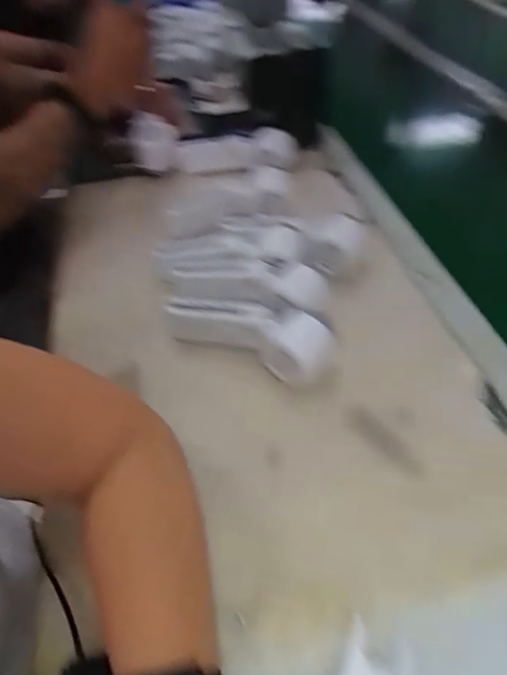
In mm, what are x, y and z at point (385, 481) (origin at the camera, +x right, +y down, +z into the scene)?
(107, 116, 364)

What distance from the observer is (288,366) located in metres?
0.42

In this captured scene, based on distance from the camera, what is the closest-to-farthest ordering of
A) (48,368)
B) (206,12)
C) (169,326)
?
(48,368)
(169,326)
(206,12)

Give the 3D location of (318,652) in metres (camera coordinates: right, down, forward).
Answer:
(0.043, 0.206, 0.296)

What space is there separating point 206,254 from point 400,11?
112.6 centimetres

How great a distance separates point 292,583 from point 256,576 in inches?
1.01

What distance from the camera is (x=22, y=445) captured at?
27.7 cm

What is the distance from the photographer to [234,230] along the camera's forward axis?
516 millimetres

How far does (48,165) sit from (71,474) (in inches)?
14.07

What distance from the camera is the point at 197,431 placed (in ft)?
1.27

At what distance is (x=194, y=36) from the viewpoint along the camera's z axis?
2.702 ft

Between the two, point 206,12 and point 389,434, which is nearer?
point 389,434

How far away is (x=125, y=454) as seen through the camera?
28.0 centimetres

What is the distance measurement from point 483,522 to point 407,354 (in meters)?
0.16

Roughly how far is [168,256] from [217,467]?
24.0cm

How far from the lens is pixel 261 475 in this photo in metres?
0.36

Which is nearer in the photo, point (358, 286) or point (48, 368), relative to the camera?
point (48, 368)

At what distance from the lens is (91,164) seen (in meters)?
0.64

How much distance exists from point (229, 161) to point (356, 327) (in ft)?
1.08

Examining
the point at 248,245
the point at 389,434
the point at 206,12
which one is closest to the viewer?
the point at 389,434

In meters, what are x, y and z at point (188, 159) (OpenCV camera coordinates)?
(-0.091, -0.249, 0.627)

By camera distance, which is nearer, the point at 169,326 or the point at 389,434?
the point at 389,434

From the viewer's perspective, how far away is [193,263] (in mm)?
483
